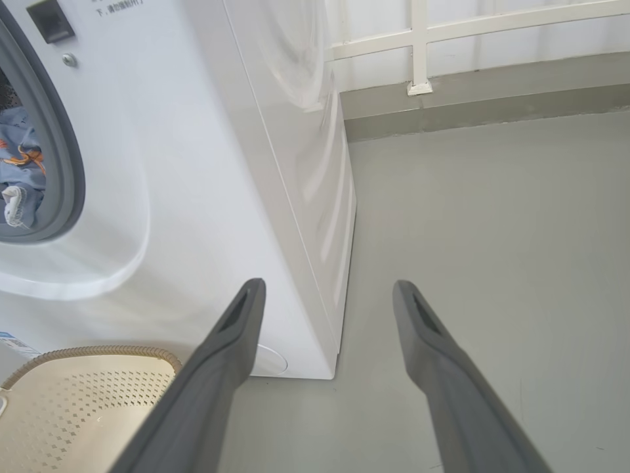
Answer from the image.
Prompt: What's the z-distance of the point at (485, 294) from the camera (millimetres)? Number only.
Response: 416

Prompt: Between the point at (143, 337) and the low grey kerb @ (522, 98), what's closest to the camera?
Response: point at (143, 337)

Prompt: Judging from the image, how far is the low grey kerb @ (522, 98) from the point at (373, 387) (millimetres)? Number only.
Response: 623

